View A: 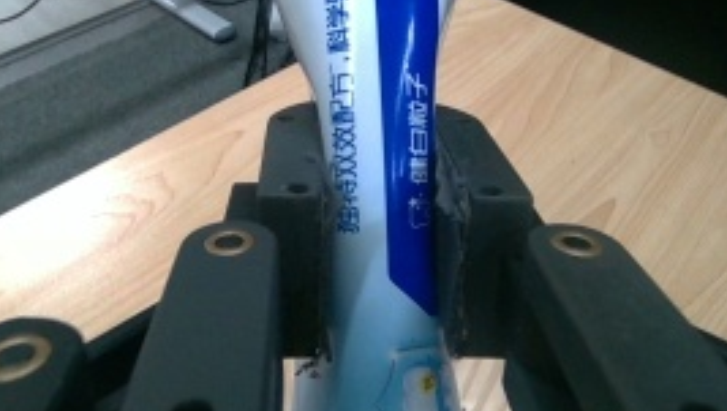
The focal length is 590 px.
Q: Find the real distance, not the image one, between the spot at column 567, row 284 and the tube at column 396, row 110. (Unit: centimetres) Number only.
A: 3.4
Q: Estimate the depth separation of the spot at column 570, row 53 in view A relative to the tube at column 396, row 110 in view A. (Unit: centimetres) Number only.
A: 35.2
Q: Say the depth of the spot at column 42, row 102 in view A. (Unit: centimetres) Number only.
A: 127.2
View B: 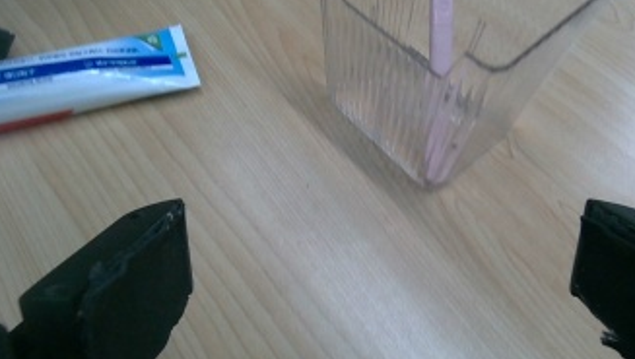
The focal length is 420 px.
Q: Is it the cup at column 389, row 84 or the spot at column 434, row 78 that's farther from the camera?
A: cup at column 389, row 84
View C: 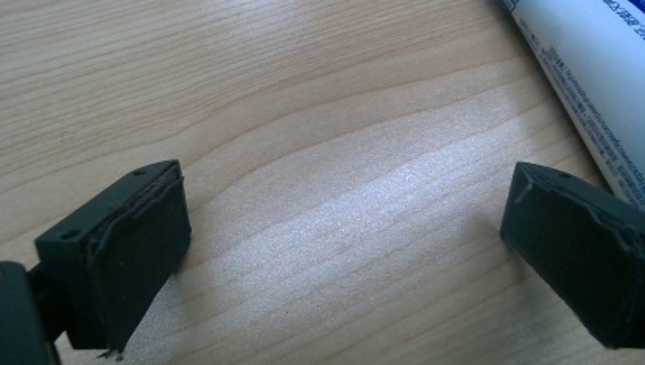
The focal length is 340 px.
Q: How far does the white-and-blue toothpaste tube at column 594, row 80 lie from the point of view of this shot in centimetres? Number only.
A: 10.1
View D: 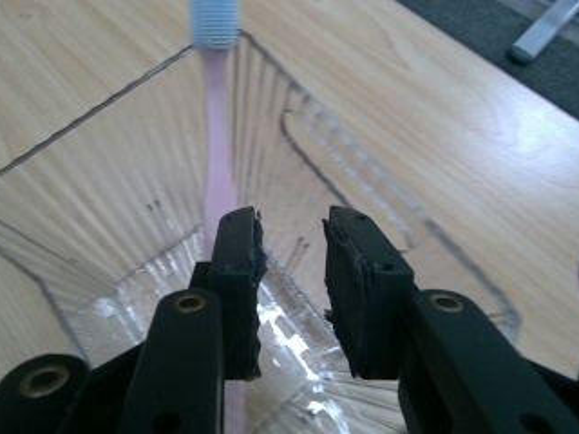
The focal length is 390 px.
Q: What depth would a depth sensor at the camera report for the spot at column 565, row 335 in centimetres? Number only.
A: 21.2
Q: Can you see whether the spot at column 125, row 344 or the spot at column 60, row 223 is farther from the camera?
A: spot at column 125, row 344
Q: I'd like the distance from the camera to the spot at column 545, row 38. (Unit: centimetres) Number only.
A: 113.9
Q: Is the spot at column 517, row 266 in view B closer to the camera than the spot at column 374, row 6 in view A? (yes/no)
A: No.
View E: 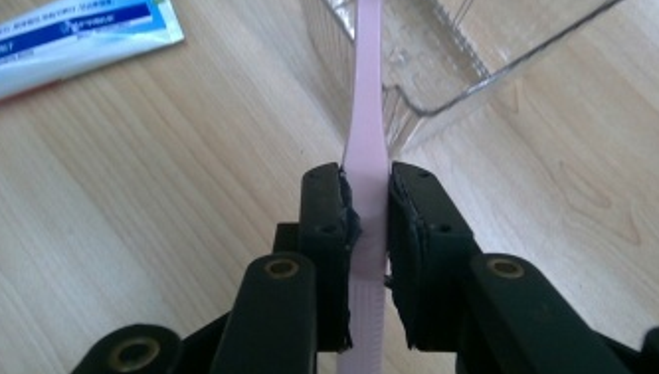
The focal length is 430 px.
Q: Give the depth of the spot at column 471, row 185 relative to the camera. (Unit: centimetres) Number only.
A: 24.8
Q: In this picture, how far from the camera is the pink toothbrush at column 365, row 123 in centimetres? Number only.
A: 10.1
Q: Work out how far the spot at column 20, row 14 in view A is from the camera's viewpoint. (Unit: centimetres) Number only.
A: 149.5
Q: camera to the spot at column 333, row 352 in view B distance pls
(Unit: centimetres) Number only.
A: 20.4
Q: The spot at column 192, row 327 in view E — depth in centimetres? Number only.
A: 24.6
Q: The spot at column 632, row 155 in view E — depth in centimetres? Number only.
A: 24.7
